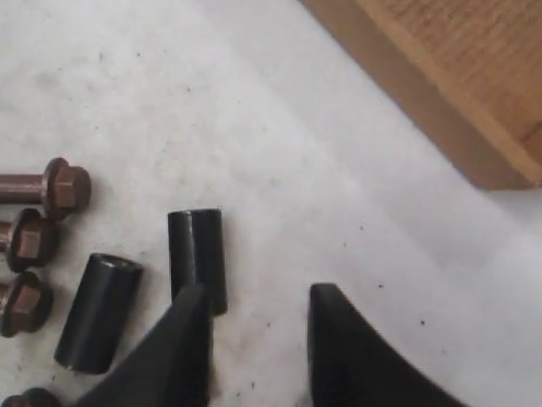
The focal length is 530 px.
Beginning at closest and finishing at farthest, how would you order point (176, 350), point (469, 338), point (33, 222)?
point (176, 350), point (33, 222), point (469, 338)

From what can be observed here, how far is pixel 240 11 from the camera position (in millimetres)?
187

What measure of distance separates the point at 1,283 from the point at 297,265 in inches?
3.88

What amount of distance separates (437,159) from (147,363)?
0.138 meters

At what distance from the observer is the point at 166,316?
10.0 cm

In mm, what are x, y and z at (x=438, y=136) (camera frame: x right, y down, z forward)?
(57, -23, 182)

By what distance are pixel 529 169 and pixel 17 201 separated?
0.153 metres

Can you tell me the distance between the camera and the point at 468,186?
0.191 metres

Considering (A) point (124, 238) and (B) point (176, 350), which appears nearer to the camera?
(B) point (176, 350)

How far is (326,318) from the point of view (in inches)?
3.95

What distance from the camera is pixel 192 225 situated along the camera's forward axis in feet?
0.555

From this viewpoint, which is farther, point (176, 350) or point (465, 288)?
point (465, 288)

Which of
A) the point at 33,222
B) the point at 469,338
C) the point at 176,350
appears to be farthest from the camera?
the point at 469,338

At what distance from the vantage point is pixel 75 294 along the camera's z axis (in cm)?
18.0

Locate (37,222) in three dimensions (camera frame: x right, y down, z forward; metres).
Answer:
(-0.073, 0.006, 0.168)

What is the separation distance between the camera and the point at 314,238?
18.6cm

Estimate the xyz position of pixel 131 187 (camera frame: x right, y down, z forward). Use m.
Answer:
(-0.048, -0.006, 0.183)

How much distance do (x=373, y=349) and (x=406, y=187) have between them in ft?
0.356

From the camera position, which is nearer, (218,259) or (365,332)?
(365,332)

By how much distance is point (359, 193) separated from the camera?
0.617 feet

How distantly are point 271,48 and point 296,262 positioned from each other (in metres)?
0.076

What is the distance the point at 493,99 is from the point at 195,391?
0.487 feet

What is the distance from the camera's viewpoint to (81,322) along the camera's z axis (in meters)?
0.165
